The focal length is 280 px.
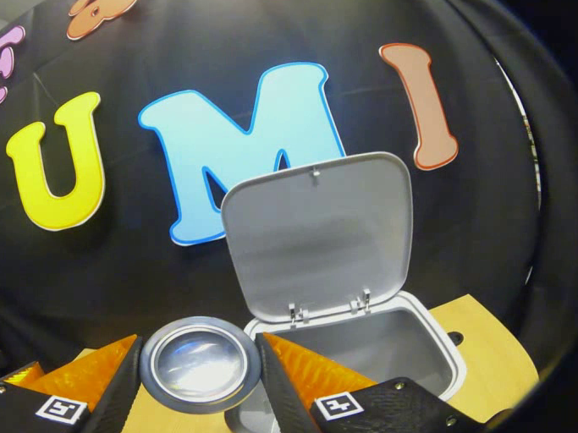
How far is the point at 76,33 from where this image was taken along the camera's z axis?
0.353 m

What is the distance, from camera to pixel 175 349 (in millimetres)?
105

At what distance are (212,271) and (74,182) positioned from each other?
0.346m

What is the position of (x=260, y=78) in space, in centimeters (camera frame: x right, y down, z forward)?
(-3.1, -27.2, 41.8)

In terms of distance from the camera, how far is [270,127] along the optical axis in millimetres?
427

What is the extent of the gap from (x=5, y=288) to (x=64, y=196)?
403 mm

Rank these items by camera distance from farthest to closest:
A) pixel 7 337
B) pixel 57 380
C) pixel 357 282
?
pixel 7 337, pixel 357 282, pixel 57 380

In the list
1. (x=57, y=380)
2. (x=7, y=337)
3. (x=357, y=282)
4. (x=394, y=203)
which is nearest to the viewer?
(x=57, y=380)

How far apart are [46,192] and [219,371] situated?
0.560 m

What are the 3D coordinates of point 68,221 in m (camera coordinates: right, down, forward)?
(-0.427, 0.009, 0.406)

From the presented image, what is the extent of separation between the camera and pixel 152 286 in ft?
1.568

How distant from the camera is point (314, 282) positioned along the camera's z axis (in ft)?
0.930

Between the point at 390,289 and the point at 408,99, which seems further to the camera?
the point at 408,99

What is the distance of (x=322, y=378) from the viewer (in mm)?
92

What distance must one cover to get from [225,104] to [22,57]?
62.7cm

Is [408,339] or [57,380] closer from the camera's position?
[57,380]

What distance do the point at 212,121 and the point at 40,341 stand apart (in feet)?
2.660

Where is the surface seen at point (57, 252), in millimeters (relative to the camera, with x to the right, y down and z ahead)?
(-498, 93, 430)

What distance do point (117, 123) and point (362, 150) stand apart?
0.452m

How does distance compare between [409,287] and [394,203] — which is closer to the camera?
[394,203]

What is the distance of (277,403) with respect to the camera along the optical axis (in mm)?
86

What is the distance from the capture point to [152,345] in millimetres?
103

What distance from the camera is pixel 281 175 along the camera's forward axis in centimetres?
23.5
